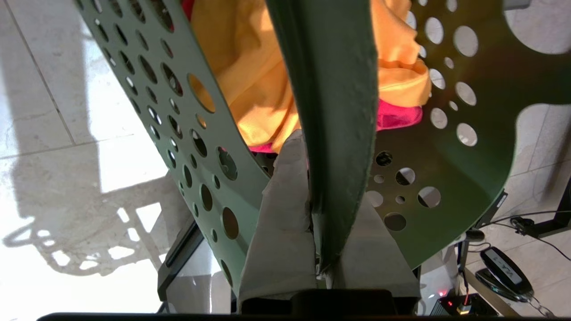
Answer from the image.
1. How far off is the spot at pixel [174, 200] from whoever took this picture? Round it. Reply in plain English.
That's 64 cm.
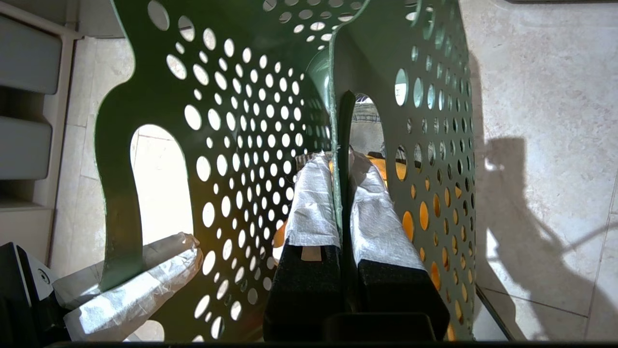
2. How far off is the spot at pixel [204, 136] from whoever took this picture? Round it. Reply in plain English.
That's 20 cm.
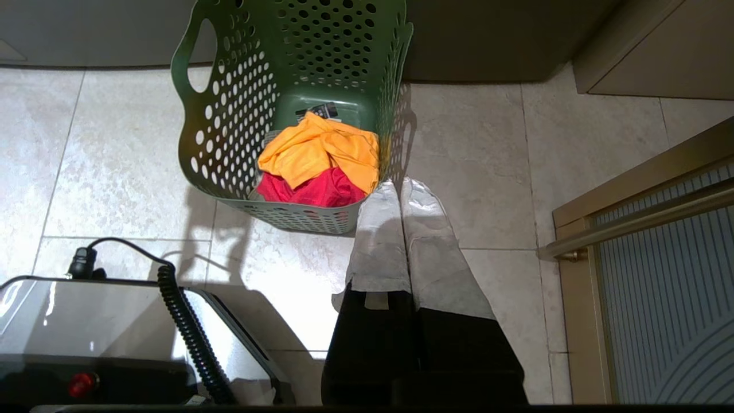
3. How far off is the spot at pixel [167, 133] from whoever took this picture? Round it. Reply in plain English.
That's 82 cm.
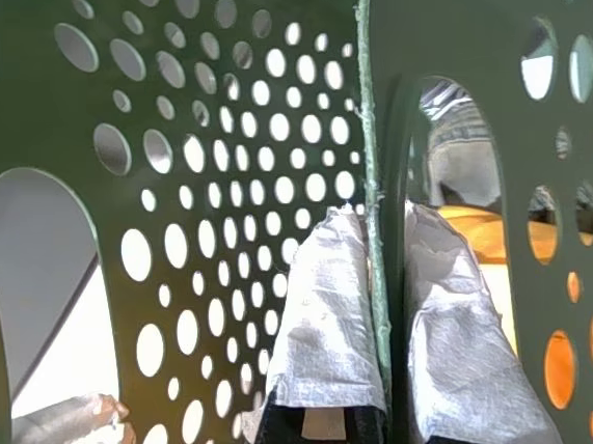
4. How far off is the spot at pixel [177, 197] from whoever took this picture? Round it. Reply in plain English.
That's 23 cm.
